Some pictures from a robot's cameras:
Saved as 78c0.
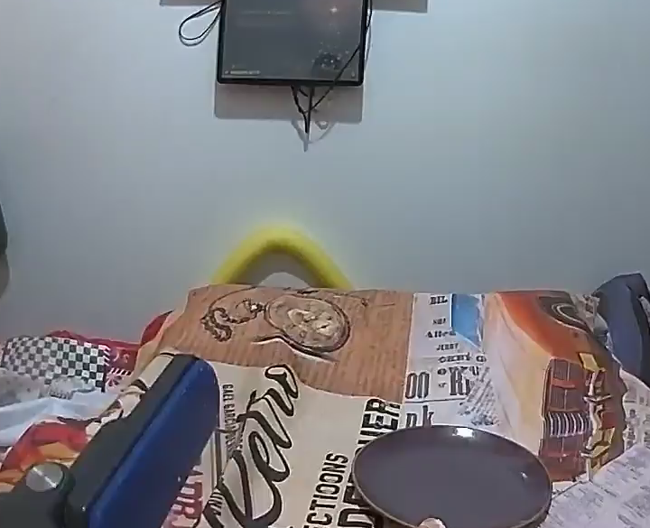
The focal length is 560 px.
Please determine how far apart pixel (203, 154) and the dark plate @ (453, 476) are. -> About 4.0 feet
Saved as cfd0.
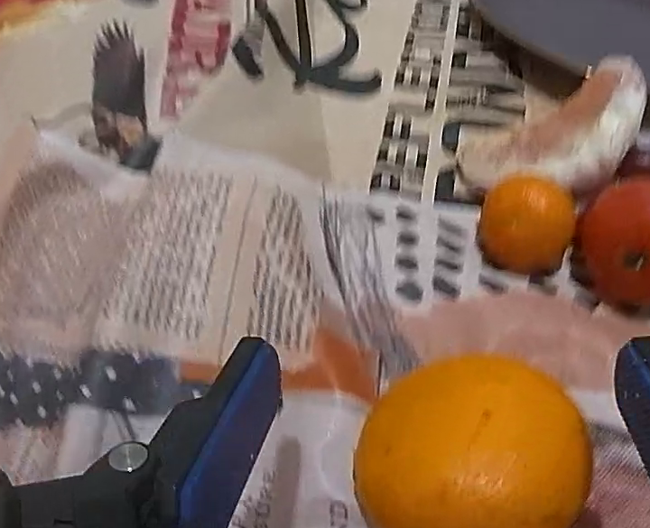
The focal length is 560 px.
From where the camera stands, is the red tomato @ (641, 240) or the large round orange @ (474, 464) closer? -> The large round orange
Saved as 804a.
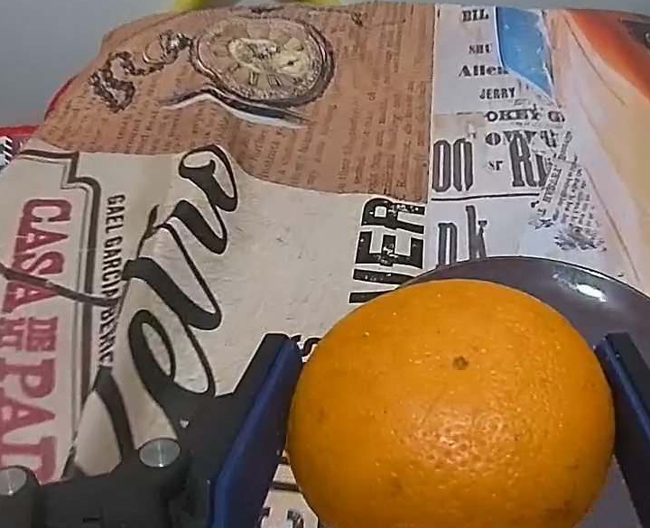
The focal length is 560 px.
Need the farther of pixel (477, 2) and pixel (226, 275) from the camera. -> Pixel (477, 2)
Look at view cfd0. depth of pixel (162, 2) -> About 1.0 feet
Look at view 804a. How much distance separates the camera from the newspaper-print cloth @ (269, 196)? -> About 1.2 feet
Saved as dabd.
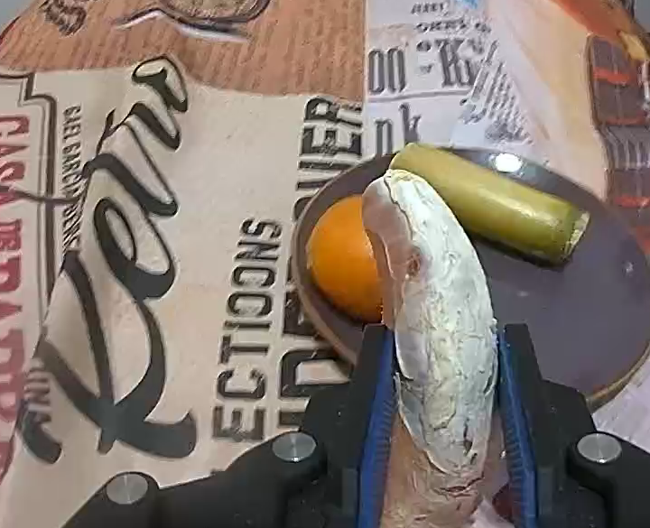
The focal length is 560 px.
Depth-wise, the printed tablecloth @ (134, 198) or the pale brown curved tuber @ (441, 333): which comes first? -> The pale brown curved tuber
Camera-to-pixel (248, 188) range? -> About 1.1 feet
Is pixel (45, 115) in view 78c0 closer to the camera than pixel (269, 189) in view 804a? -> No
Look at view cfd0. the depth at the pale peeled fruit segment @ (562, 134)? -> About 0.7 feet
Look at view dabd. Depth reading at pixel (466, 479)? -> About 0.4 feet
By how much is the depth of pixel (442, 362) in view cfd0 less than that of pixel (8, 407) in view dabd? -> 0.3 feet
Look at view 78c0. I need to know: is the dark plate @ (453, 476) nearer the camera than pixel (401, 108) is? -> Yes
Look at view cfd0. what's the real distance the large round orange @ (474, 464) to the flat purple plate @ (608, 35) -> About 1.0 feet
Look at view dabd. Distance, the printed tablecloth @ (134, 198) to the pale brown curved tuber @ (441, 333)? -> About 0.8 feet
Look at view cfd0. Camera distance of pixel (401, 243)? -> About 0.7 feet
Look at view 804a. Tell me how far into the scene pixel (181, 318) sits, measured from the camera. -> About 1.0 feet
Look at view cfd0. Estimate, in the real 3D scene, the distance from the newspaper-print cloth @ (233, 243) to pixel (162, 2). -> About 0.6 feet
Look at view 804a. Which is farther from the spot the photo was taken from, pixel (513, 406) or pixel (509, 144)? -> Pixel (509, 144)
